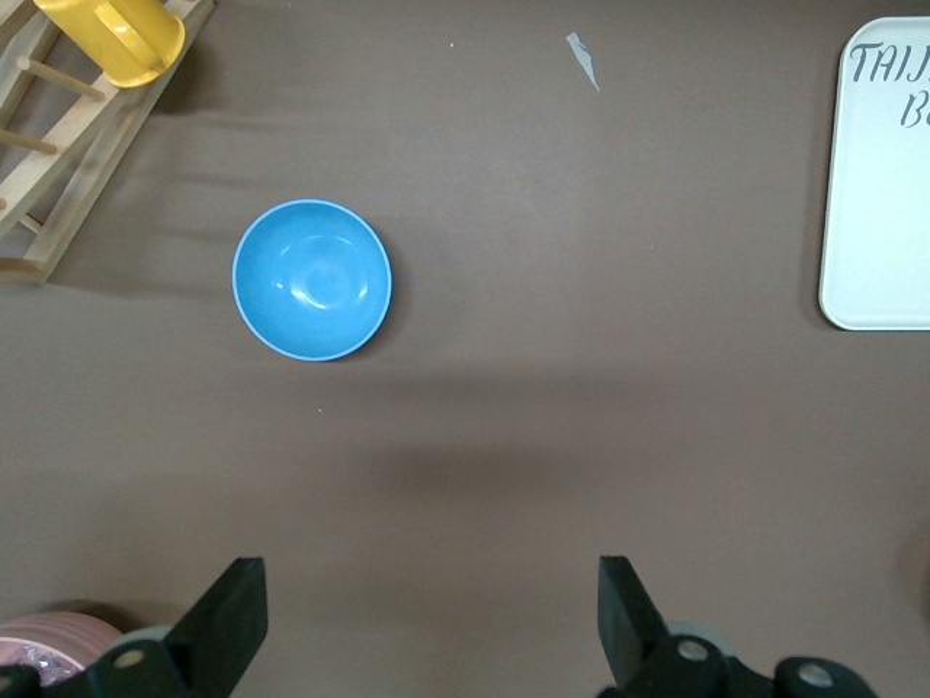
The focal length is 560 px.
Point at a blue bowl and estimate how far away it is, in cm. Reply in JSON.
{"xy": [311, 268], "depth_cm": 50.9}
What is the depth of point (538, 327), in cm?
52.4
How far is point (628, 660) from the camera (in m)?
0.119
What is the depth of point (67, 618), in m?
0.543
